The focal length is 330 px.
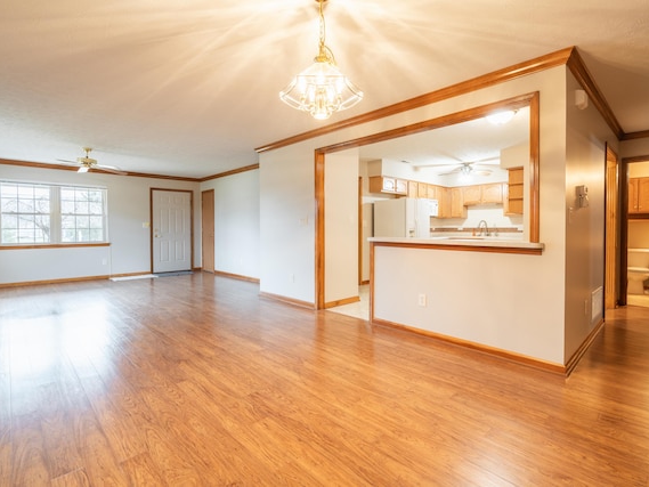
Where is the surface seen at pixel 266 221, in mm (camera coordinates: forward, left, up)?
(5592, 972, 365)

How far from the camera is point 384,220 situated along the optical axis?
6552 millimetres

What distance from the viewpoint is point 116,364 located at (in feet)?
9.22

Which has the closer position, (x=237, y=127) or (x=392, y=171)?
(x=237, y=127)

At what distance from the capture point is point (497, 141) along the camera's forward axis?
517 cm

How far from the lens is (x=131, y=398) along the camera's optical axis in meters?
2.24

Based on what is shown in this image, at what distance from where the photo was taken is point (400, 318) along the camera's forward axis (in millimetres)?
3720

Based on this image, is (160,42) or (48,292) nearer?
(160,42)

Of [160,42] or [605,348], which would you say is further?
[605,348]

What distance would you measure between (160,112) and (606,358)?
16.7 ft

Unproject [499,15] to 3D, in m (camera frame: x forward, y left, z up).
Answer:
(2.07, -1.08, 1.41)

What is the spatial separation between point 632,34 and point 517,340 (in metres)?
2.35

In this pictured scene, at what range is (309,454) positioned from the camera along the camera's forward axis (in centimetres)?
169

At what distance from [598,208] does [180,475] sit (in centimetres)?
451

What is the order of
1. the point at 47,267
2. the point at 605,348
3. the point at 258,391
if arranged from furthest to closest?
the point at 47,267
the point at 605,348
the point at 258,391

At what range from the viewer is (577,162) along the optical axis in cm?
286

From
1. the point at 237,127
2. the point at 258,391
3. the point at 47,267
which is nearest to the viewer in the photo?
the point at 258,391

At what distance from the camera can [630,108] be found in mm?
3760

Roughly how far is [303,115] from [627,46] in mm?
2884

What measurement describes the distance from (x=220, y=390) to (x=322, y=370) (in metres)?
0.79

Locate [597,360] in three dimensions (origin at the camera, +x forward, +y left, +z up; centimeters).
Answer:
(289, -235, -101)

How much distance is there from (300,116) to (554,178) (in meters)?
2.70

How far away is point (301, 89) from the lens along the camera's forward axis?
2.10m
